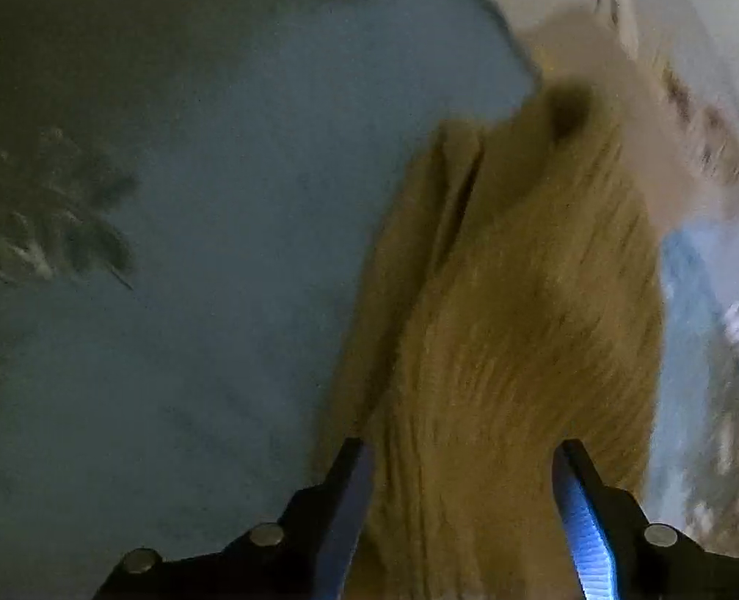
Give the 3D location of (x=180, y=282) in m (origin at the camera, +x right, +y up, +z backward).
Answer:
(-0.067, 0.007, -0.150)

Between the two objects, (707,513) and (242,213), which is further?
(707,513)

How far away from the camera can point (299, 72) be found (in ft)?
0.625

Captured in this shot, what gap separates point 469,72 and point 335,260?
16.8 cm

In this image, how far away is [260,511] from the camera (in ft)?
0.485

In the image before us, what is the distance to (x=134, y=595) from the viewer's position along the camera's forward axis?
0.063 metres

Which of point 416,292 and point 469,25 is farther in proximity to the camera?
point 469,25

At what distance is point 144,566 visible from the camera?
7.1 centimetres

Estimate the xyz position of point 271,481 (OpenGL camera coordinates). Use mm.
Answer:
(-38, -65, -153)

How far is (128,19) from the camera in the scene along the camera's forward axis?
14.6 cm

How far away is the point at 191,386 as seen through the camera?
0.476 feet

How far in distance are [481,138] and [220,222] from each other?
14.4 cm

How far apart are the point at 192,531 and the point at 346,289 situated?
11.2 centimetres

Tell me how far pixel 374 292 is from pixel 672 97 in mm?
425

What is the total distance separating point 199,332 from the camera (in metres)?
0.150

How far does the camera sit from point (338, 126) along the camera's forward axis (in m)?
0.198

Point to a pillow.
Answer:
[524,352]
